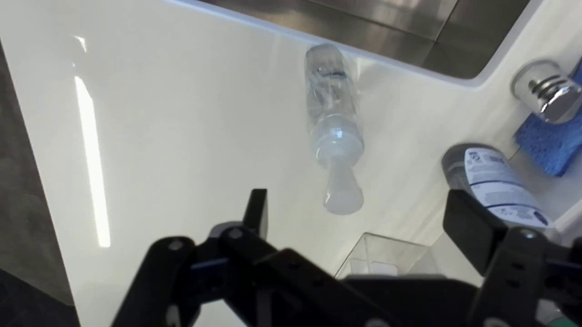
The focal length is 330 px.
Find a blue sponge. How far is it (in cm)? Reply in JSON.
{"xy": [550, 141], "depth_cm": 34.1}
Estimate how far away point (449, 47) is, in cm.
47.0
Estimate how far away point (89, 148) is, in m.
0.44
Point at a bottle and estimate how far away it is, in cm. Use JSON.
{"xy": [336, 140], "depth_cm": 24.3}
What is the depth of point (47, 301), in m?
2.52
